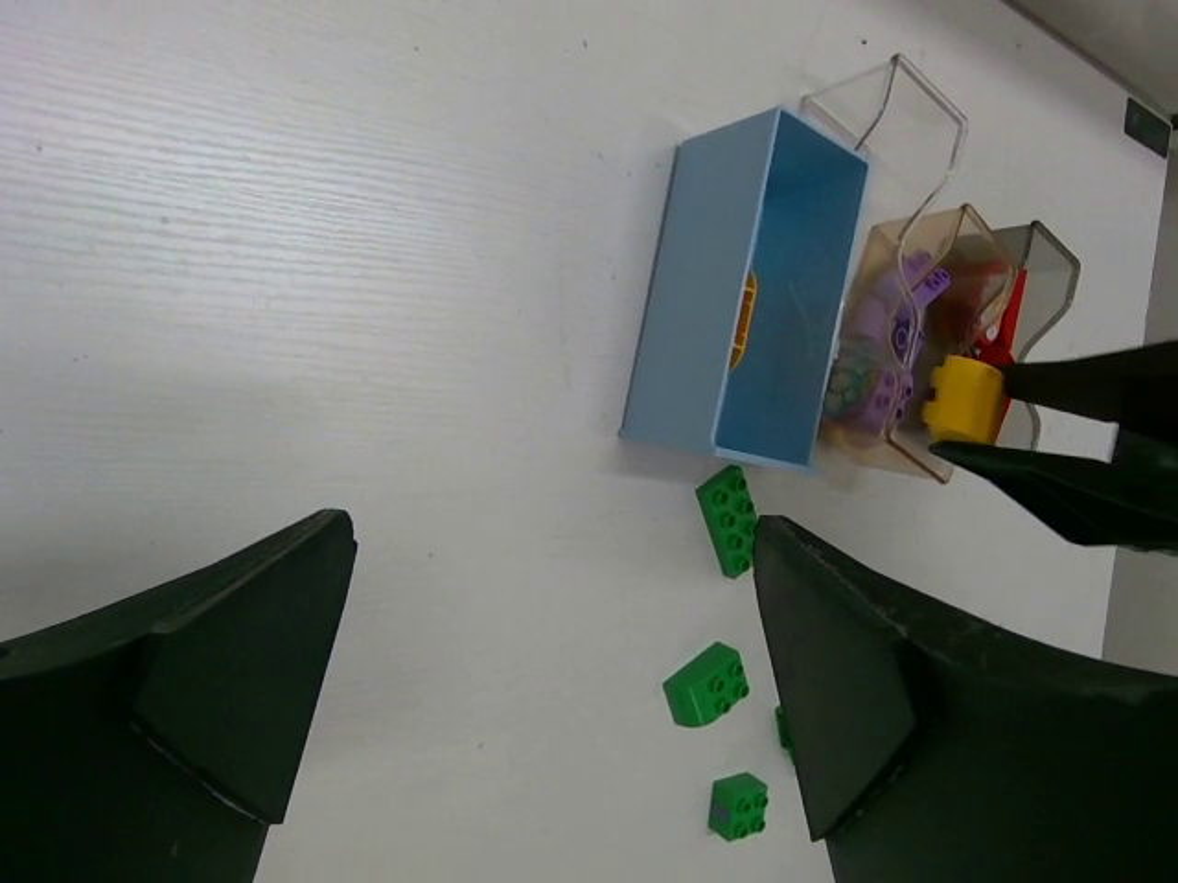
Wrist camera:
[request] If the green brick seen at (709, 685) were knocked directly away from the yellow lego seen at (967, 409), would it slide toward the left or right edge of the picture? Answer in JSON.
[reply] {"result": "left"}
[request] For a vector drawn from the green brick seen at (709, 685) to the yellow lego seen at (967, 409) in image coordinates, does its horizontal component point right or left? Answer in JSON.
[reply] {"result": "right"}
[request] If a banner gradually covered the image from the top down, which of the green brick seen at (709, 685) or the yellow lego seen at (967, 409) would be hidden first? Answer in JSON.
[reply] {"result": "the yellow lego"}
